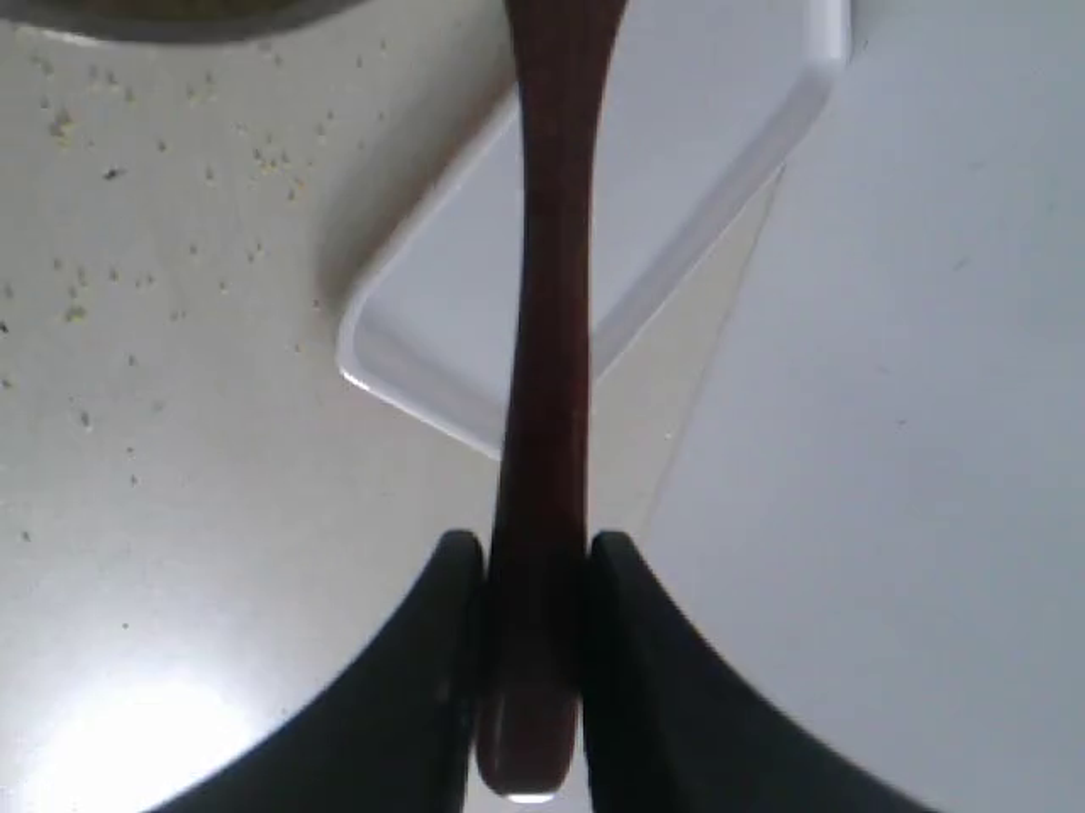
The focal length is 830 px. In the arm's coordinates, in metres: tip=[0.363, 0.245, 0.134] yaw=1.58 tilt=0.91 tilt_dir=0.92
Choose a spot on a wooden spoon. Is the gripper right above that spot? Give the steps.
Wooden spoon: pixel (563, 38)
Spot straight below the gripper: (65, 155)
Error right in the image: about 0.034 m
Error up in the image: about 0.060 m
Image right, in the arm's axes = (cos(yaw), sin(yaw)) = (cos(1.58), sin(1.58)) = (-0.009, 1.000)
Image up, in the arm's axes = (-sin(yaw), cos(yaw)) = (-1.000, -0.009)
Move = error right * image right + error up * image up = 0.034 * (-0.009, 1.000) + 0.060 * (-1.000, -0.009) = (-0.060, 0.033) m
Target = tip + move = (0.363, 0.245) + (-0.060, 0.033) = (0.303, 0.278) m
Length of the move = sqrt((-0.060)^2 + 0.033^2) = 0.068 m
Lined up (within 0.02 m)? 0.068 >= 0.02, so no
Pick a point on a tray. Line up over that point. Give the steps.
Tray: pixel (721, 83)
Spot straight below the gripper: (65, 155)
Error right in the image: about 0.253 m
Error up in the image: about -0.080 m (as if seen from straight overhead; perspective puts the point's pixel above the landing spot)
Image right, in the arm's axes = (cos(yaw), sin(yaw)) = (cos(1.58), sin(1.58)) = (-0.009, 1.000)
Image up, in the arm's axes = (-sin(yaw), cos(yaw)) = (-1.000, -0.009)
Move = error right * image right + error up * image up = 0.253 * (-0.009, 1.000) + (-0.080) * (-1.000, -0.009) = (0.078, 0.254) m
Target = tip + move = (0.363, 0.245) + (0.078, 0.254) = (0.441, 0.499) m
Length of the move = sqrt(0.078^2 + 0.254^2) = 0.266 m
Lined up already (within 0.02 m)? 0.266 >= 0.02, so no
